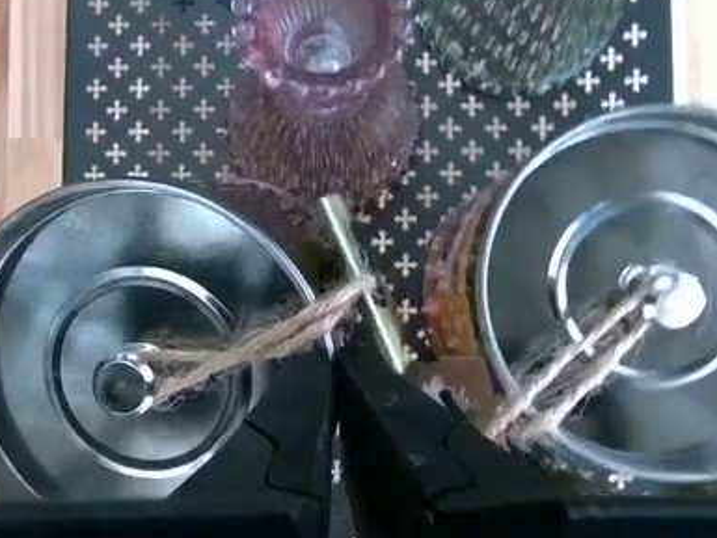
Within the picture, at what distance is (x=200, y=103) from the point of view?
21.2cm

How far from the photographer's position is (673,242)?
132mm

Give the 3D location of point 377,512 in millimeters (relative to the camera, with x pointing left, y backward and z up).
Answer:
(-2, -78, -31)

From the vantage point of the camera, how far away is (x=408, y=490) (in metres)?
0.065

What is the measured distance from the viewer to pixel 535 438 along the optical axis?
0.412 feet

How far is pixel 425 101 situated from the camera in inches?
8.51

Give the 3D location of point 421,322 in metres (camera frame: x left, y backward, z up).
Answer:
(-0.021, -0.214, -0.019)

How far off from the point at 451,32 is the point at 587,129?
10.0 cm

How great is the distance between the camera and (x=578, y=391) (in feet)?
0.411

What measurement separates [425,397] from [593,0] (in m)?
0.163

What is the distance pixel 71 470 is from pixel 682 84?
1.228ft

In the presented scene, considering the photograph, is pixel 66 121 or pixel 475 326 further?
pixel 66 121

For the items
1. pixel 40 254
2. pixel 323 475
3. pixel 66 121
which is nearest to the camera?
pixel 323 475

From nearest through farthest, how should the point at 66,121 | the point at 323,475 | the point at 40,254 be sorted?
the point at 323,475, the point at 40,254, the point at 66,121

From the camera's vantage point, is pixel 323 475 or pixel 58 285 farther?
pixel 58 285

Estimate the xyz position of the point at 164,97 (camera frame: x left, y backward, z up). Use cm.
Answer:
(7.0, -21.1, 6.2)

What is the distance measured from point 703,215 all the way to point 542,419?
5.4 centimetres

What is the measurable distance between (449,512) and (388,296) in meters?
0.157

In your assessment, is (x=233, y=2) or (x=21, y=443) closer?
(x=21, y=443)

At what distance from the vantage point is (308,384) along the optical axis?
87 millimetres

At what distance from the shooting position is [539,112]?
217 mm

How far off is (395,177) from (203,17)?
91 mm

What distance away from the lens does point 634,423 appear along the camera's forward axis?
0.430ft
